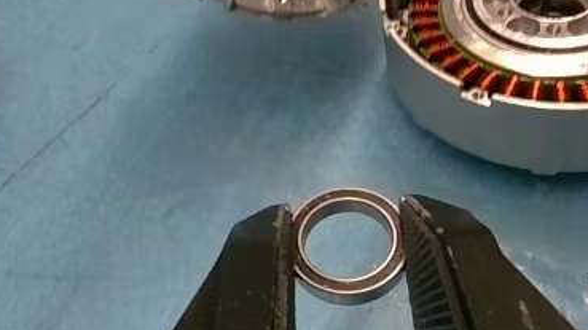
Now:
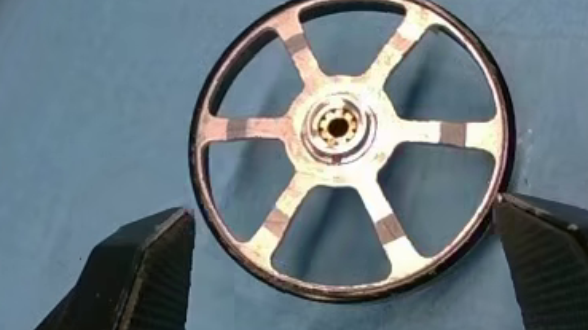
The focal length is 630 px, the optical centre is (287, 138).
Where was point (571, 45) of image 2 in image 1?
[42, 81]
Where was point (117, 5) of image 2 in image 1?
out of view
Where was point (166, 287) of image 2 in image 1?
on the gripper
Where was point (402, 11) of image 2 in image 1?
out of view
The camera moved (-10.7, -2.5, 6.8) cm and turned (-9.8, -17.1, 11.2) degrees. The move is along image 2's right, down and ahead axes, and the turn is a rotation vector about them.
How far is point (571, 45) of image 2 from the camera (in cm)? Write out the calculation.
Match in image 1: (42, 81)
Lens distortion: small
Corrected for the turn = (42, 81) rotated by (9.8, 17.1, -11.2) degrees = (221, 7)
Shift in x = 221 - 571 = -350 px
Pixels from centre = 221 - 287 = -66 px
Depth = (focal length * move right - pixels from centre * move ahead) / shift = (630 * (-10.7) - (-66) * 6.8) / (-350) = (-6741 - (-448.8)) / (-350) = -6292.2 / (-350) = 18.0 cm
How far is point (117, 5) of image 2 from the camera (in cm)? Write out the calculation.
Match in image 1: out of view, so can't triangulate
Depth: about 31.5 cm
